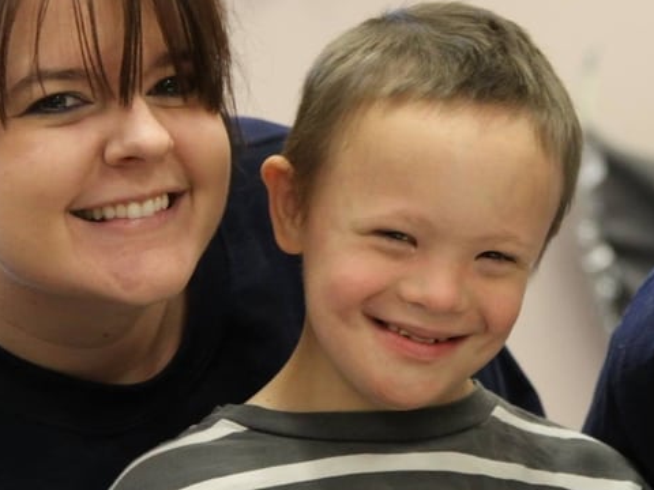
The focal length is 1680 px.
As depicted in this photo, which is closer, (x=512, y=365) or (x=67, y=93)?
(x=67, y=93)

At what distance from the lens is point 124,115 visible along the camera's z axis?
1.42 metres

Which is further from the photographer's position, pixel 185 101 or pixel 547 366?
pixel 547 366

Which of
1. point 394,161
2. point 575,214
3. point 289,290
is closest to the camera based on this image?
point 394,161

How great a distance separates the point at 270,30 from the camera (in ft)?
9.19

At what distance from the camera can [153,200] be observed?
1.46 m

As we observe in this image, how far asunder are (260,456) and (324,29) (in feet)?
4.92

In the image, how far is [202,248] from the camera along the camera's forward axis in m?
1.50

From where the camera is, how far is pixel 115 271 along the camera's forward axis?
4.72ft

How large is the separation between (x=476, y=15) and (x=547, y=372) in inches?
60.3

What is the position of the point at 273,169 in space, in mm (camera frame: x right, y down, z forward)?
(-47, -66, 1481)

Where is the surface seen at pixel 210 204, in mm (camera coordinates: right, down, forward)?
(-102, -36, 1497)

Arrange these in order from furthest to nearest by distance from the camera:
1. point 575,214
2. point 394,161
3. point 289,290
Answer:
point 575,214 → point 289,290 → point 394,161

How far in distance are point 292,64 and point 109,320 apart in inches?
52.5

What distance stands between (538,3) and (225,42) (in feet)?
4.93

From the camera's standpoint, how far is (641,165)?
276cm

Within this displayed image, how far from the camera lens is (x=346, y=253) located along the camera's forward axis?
140 centimetres

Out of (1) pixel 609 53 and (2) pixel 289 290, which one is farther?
(1) pixel 609 53

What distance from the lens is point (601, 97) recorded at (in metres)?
2.96

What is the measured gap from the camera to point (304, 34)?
282 centimetres

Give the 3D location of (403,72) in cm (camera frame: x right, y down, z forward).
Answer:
(7, -15, 142)

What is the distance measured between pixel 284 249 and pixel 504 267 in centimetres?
22

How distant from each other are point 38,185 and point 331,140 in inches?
9.7
